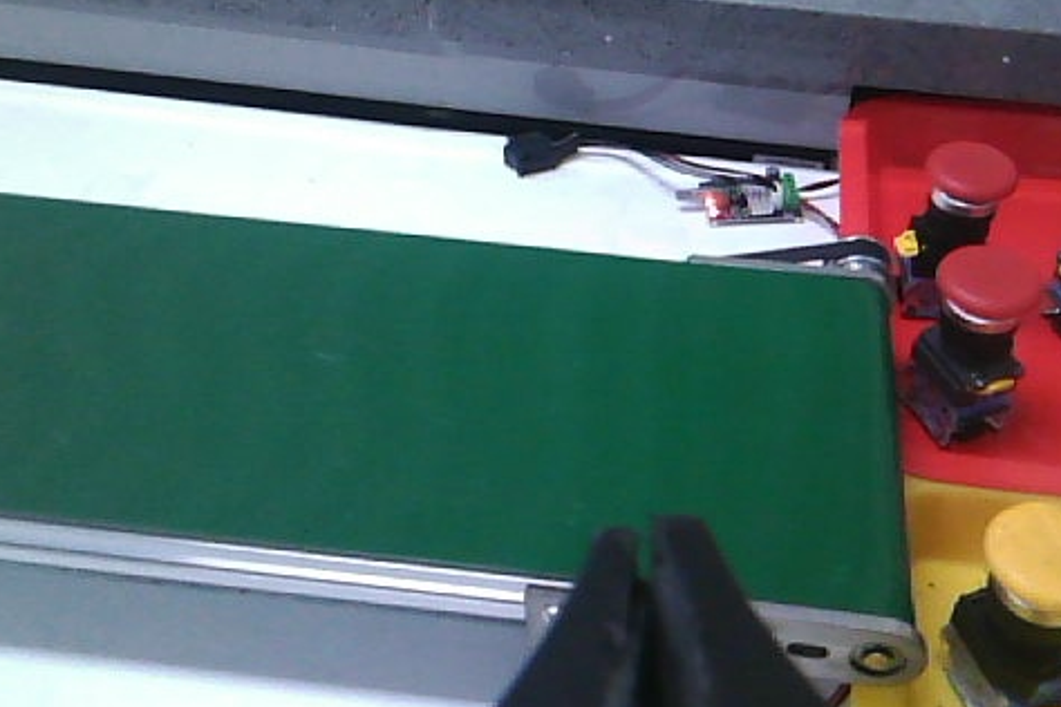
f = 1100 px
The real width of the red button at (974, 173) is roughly 36 millimeters.
